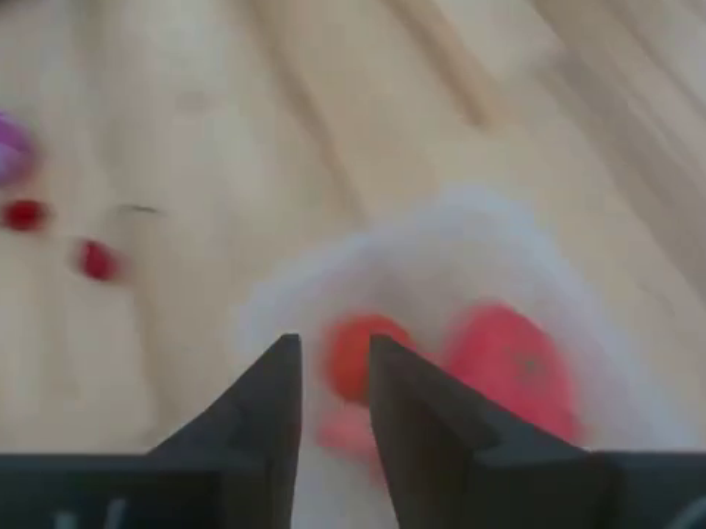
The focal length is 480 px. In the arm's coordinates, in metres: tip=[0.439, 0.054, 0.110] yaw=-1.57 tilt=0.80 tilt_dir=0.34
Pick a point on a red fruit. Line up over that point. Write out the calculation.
Red fruit: at (349, 335)
Where the gripper would land: (405, 403)
Offset right in the image ≈ -0.017 m
Offset up in the image ≈ 0.024 m
Image right, in the arm's axes = (cos(yaw), sin(yaw)) = (cos(-1.57), sin(-1.57)) = (0.001, -1.000)
Image up, in the arm's axes = (-sin(yaw), cos(yaw)) = (1.000, 0.001)
Move = offset right × image right + offset up × image up = -0.017 × (0.001, -1.000) + 0.024 × (1.000, 0.001) = (0.024, 0.017) m
Target = tip + move = (0.439, 0.054) + (0.024, 0.017) = (0.463, 0.071) m
Distance to move = √(0.024² + 0.017²) = 0.029 m
Lined up before the move (within 0.02 m)? 0.029 ≥ 0.02, so no
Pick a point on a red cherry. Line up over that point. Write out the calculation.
Red cherry: at (97, 256)
Where the gripper would land: (405, 403)
Offset right in the image ≈ -0.166 m
Offset up in the image ≈ 0.085 m
Image right, in the arm's axes = (cos(yaw), sin(yaw)) = (cos(-1.57), sin(-1.57)) = (0.001, -1.000)
Image up, in the arm's axes = (-sin(yaw), cos(yaw)) = (1.000, 0.001)
Move = offset right × image right + offset up × image up = -0.166 × (0.001, -1.000) + 0.085 × (1.000, 0.001) = (0.085, 0.166) m
Target = tip + move = (0.439, 0.054) + (0.085, 0.166) = (0.524, 0.220) m
Distance to move = √(0.085² + 0.166²) = 0.186 m
Lined up before the move (within 0.02 m)? 0.186 ≥ 0.02, so no
